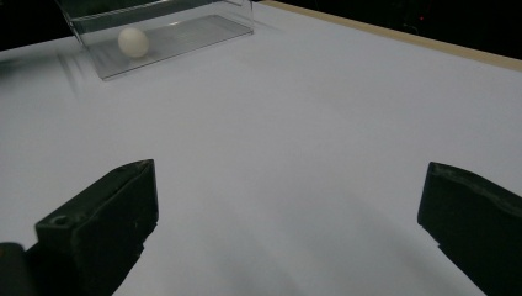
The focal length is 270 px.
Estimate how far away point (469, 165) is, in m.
0.210
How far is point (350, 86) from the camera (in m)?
0.308
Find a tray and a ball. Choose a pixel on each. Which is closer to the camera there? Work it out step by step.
Tray: pixel (209, 28), depth ≈ 44.1 cm
Ball: pixel (133, 42), depth ≈ 35.7 cm
Compare the depths: 35.7 < 44.1
Closer: ball
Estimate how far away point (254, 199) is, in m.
0.198
